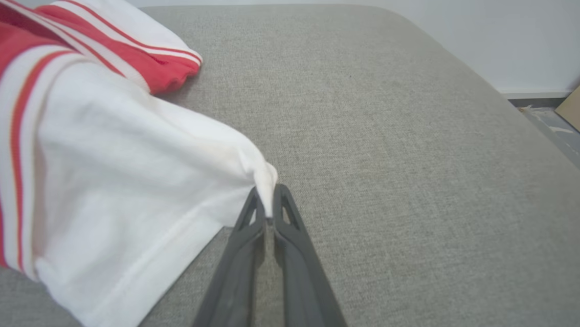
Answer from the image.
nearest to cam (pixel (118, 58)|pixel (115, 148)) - pixel (115, 148)
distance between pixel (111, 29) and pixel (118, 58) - 52 mm
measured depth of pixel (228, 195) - 118 mm
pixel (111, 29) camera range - 186 mm
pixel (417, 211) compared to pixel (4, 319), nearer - pixel (4, 319)
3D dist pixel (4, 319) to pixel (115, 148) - 87 mm
